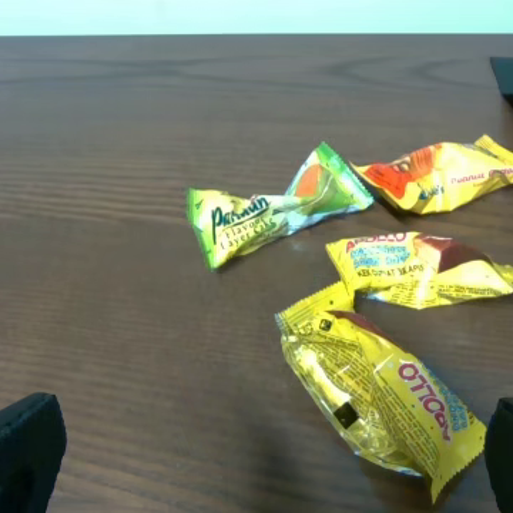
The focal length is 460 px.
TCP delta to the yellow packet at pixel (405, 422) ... 59 mm right, then 80 mm down, then 77 mm forward.
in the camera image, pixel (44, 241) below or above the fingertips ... Above.
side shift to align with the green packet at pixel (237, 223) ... 21 mm left.
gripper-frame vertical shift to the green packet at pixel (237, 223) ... 37 mm down.
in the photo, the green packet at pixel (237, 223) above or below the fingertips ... Above.
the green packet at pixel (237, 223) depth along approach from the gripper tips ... 202 mm.
